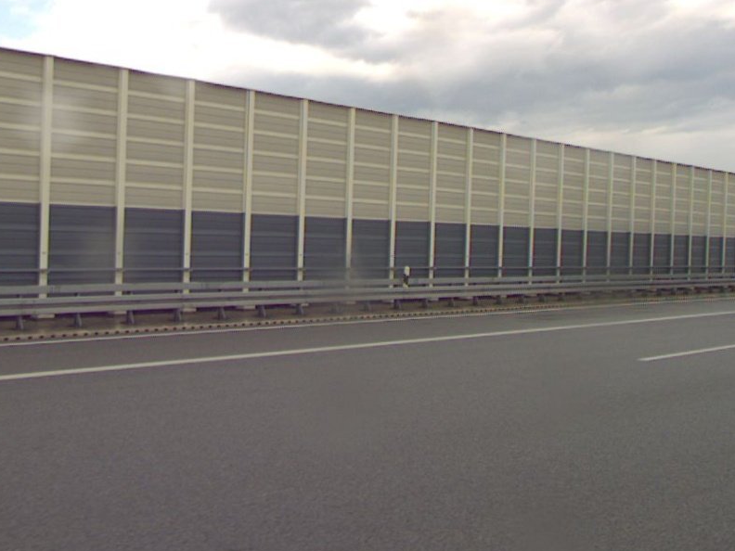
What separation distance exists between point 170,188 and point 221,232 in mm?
1909

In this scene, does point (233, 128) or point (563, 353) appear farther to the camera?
point (233, 128)

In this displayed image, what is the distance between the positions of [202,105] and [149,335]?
7.01 m

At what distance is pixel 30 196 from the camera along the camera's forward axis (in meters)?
18.1

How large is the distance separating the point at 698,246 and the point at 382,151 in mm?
22962

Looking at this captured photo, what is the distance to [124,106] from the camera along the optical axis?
19.7 meters

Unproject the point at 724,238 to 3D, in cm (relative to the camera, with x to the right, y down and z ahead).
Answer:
(1607, -172, 4785)

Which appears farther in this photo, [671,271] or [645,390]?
[671,271]

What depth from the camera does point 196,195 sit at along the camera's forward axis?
21.7 meters

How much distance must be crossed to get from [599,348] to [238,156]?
1017 centimetres

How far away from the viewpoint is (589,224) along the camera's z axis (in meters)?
37.2

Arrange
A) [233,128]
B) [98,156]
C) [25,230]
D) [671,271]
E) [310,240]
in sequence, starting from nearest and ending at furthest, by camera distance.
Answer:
[25,230], [98,156], [233,128], [310,240], [671,271]

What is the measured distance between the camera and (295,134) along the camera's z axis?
24.3 meters

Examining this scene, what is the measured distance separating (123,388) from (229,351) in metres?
4.17

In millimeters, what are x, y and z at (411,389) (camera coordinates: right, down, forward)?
(448, 1214, 10711)

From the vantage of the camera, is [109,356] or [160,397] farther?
[109,356]

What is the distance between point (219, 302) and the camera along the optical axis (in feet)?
66.9

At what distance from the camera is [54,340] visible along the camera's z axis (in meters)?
14.9

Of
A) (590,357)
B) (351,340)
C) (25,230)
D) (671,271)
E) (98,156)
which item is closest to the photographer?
(590,357)

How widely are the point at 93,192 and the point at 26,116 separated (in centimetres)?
225

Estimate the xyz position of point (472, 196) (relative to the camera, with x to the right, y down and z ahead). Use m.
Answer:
(3.18, -2.44, 30.84)

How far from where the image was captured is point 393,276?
84.6 ft

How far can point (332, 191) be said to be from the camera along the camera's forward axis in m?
25.6
